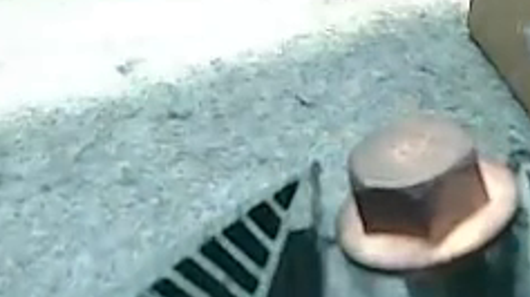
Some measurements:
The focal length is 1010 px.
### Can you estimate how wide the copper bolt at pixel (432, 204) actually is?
Around 1.8 cm.

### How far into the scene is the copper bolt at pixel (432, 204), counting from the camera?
Around 10.6 cm.

